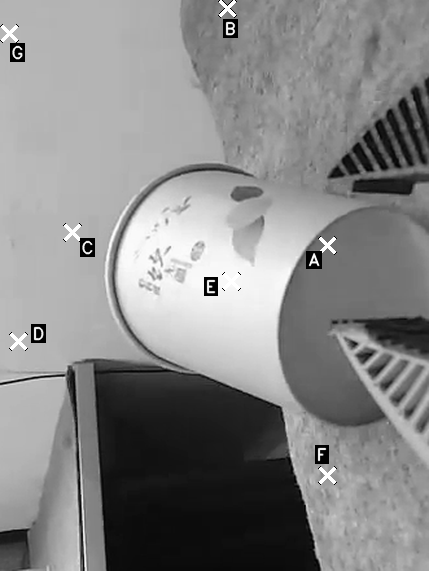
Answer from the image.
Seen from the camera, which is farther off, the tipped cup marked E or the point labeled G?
The point labeled G
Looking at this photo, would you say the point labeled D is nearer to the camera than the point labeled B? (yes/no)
No
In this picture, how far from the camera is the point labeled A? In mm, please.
124 millimetres
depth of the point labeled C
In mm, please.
509 millimetres
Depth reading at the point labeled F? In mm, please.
185 millimetres
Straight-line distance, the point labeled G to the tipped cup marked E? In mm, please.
297 millimetres
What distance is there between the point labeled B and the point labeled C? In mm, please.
285 millimetres
